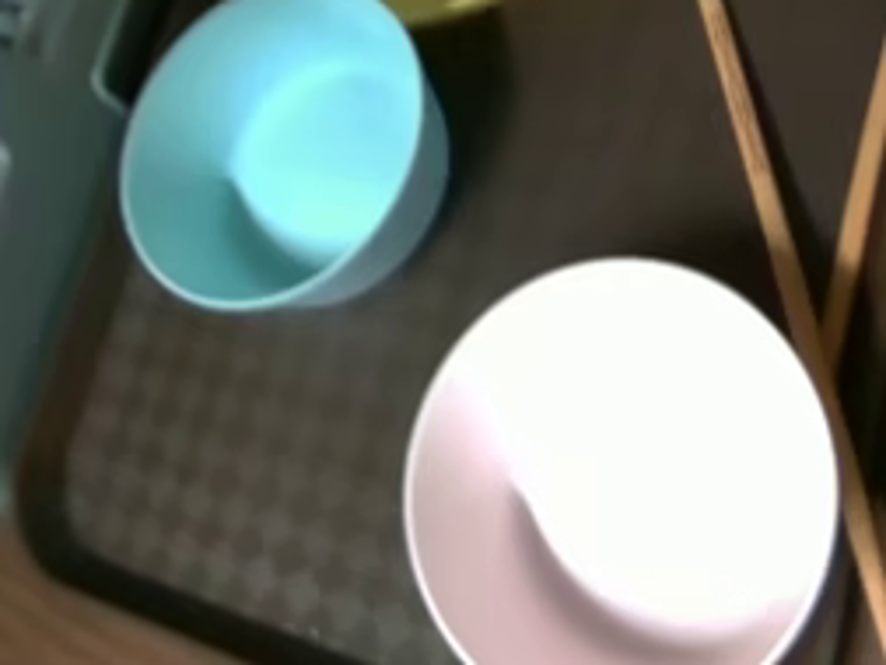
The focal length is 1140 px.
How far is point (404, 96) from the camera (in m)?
0.41
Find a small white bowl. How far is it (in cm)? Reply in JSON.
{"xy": [621, 463], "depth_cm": 34.0}
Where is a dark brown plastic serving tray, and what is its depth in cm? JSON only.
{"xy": [211, 474], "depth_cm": 40.3}
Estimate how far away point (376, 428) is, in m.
0.38
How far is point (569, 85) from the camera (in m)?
0.40
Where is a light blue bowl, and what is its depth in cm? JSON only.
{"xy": [288, 131], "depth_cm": 43.5}
